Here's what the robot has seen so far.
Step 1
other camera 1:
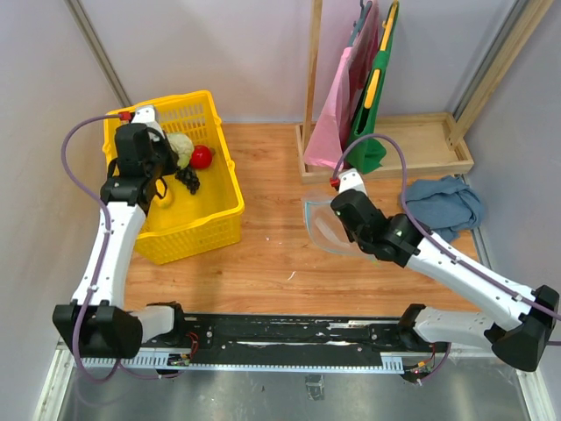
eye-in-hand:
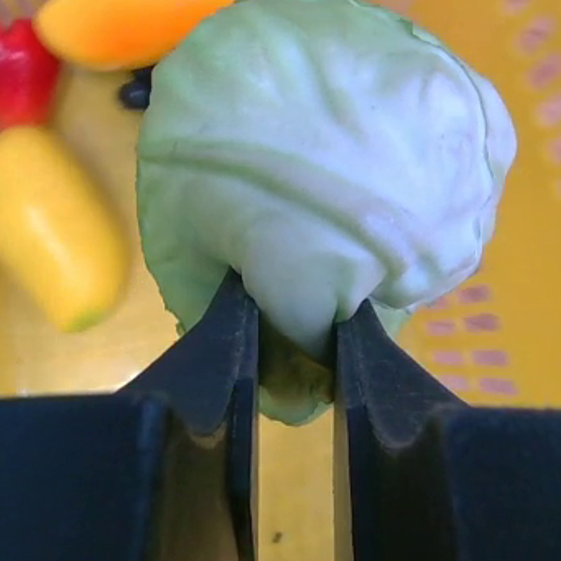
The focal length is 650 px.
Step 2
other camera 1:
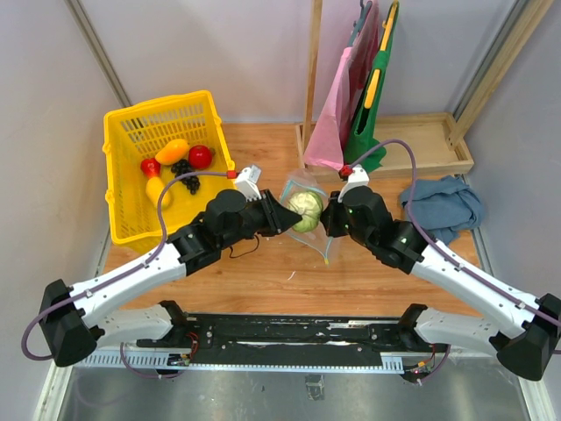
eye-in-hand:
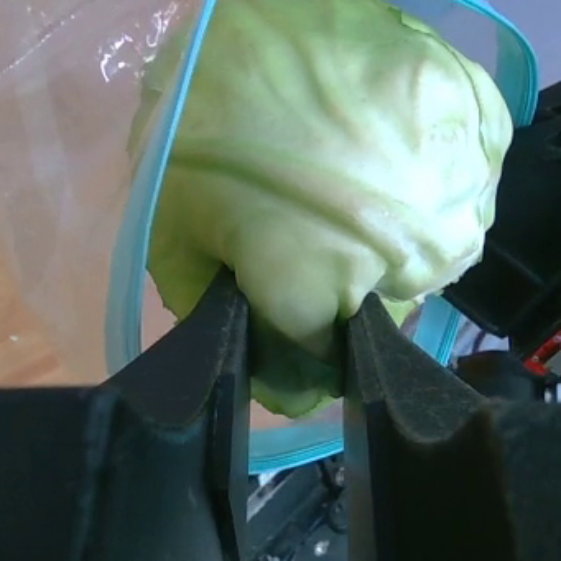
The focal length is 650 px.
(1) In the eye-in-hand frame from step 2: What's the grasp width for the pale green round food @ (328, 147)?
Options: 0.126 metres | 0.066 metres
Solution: 0.066 metres
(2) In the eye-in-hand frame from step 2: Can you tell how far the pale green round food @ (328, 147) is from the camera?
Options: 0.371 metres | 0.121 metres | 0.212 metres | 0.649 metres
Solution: 0.121 metres
